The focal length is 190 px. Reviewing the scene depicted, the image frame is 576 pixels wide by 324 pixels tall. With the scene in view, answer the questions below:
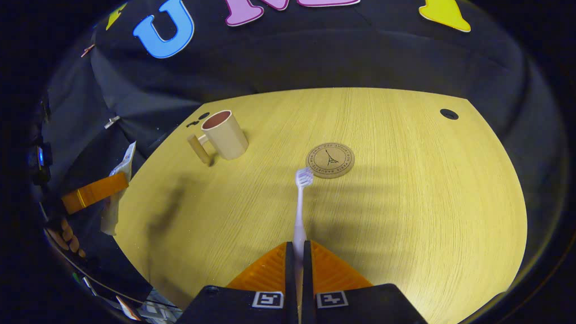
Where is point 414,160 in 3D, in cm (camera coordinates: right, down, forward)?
(24.1, -0.6, 28.6)

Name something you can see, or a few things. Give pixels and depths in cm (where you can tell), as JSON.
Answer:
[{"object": "coaster", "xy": [330, 160], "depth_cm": 34.2}, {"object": "white toothbrush", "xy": [300, 201]}, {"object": "desktop", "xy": [408, 212], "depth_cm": 22.2}, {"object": "tube", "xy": [111, 213]}, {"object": "cup", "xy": [224, 135], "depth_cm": 36.6}]

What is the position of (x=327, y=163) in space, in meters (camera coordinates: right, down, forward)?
(0.073, 0.004, 0.336)

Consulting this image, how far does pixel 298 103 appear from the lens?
1.738 feet

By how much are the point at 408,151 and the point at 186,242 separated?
47.8cm

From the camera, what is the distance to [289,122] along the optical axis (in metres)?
0.467

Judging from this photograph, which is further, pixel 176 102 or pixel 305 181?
pixel 176 102

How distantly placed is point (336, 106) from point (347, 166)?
9.55 inches

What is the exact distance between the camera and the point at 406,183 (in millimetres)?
259

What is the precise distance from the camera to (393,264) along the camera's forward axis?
0.576 ft

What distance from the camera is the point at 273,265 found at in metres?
0.102

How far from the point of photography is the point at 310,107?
1.645ft

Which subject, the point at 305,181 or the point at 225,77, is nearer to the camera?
the point at 305,181

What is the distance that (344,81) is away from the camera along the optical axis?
0.508 m

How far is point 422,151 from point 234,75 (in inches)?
24.96

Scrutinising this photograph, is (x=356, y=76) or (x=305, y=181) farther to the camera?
(x=356, y=76)

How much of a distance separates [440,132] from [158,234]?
710mm

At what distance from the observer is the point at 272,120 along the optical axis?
497 millimetres
